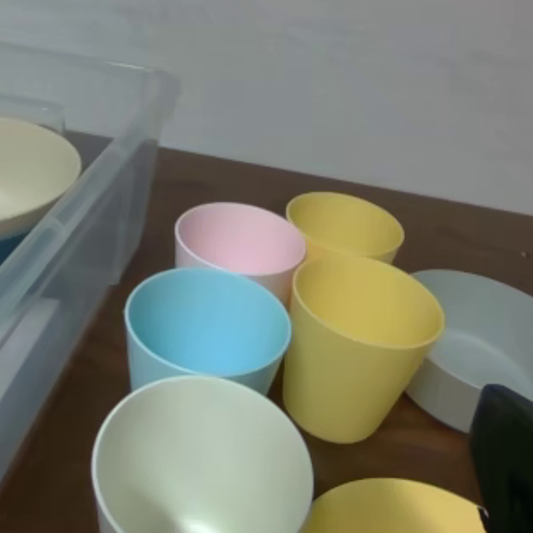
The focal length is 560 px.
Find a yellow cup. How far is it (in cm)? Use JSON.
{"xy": [364, 309], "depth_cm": 32.2}
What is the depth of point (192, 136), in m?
0.62
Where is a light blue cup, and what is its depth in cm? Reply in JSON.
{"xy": [208, 319], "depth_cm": 29.6}
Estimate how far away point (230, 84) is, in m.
0.58
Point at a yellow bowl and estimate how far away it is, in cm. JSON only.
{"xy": [383, 506], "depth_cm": 23.1}
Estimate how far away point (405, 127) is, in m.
0.57
